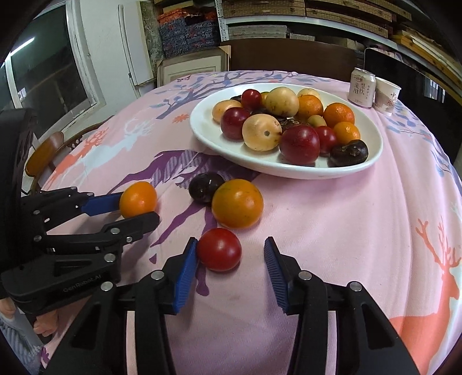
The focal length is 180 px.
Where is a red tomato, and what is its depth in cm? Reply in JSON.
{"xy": [219, 249], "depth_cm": 10.7}
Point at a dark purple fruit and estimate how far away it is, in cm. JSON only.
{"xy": [206, 187], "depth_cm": 14.5}
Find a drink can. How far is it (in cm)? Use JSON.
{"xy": [360, 87], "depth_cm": 26.0}
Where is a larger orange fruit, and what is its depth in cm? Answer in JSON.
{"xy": [237, 203], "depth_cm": 12.1}
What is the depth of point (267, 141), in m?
0.17
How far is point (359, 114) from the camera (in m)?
0.20
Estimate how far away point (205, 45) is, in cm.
97.2
